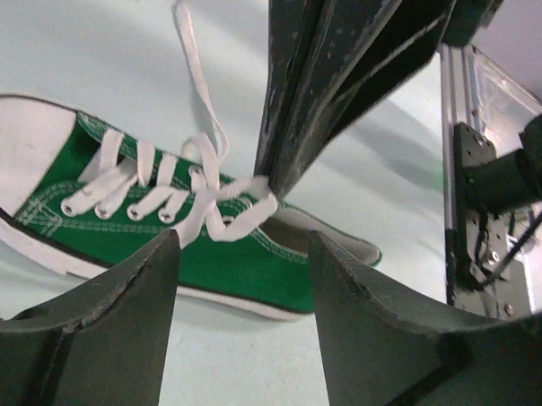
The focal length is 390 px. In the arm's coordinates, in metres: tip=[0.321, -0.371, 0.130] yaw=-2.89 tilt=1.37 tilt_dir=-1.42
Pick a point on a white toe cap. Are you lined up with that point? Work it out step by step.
White toe cap: pixel (15, 128)
Spot straight below the gripper: (157, 296)
Offset right in the image: about -0.096 m
Offset up in the image: about 0.072 m
Image right, in the arm's axes = (cos(yaw), sin(yaw)) = (cos(-2.89), sin(-2.89)) = (-0.969, -0.249)
Image up, in the arm's axes = (-sin(yaw), cos(yaw)) = (0.249, -0.969)
Move = offset right * image right + offset up * image up = -0.096 * (-0.969, -0.249) + 0.072 * (0.249, -0.969) = (0.111, -0.046) m
New position = tip + move = (0.321, -0.371) + (0.111, -0.046) = (0.432, -0.417) m
Length of the move = sqrt(0.111^2 + (-0.046)^2) = 0.120 m
Lined up (within 0.02 m)? 0.120 >= 0.02, so no
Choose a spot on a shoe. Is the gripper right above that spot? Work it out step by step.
Shoe: pixel (74, 190)
Spot straight below the gripper: (157, 296)
Offset right in the image: about -0.062 m
Offset up in the image: about 0.042 m
Image right, in the arm's axes = (cos(yaw), sin(yaw)) = (cos(-2.89), sin(-2.89)) = (-0.969, -0.249)
Image up, in the arm's axes = (-sin(yaw), cos(yaw)) = (0.249, -0.969)
Move = offset right * image right + offset up * image up = -0.062 * (-0.969, -0.249) + 0.042 * (0.249, -0.969) = (0.071, -0.025) m
New position = tip + move = (0.321, -0.371) + (0.071, -0.025) = (0.392, -0.396) m
Length of the move = sqrt(0.071^2 + (-0.025)^2) = 0.075 m
Lined up (within 0.02 m)? 0.075 >= 0.02, so no
